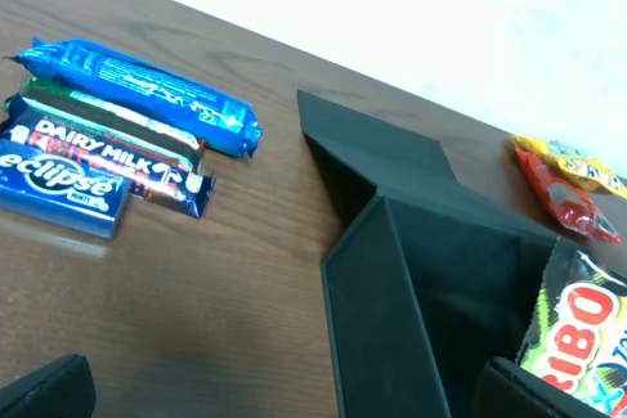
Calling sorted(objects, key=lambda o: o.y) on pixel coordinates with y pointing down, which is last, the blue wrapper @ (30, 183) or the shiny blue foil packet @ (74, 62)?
the blue wrapper
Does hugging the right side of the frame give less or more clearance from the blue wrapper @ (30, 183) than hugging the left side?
more
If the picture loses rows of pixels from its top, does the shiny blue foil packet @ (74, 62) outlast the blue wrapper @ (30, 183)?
no
